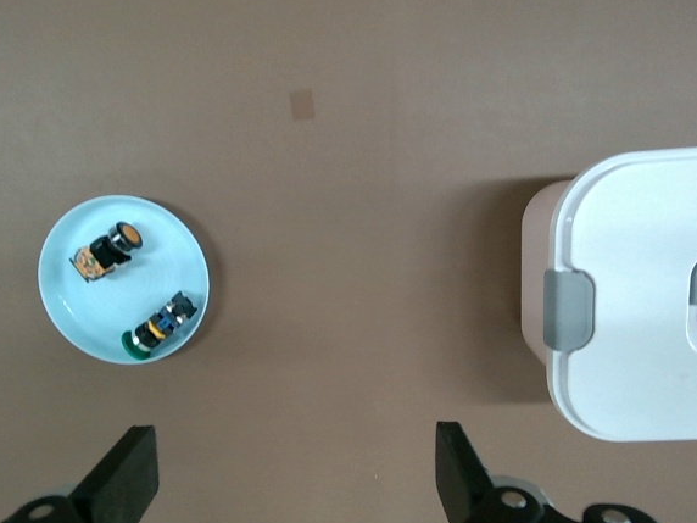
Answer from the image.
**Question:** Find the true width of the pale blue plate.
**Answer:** 18.5 centimeters.

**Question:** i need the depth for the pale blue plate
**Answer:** 52.7 centimeters.

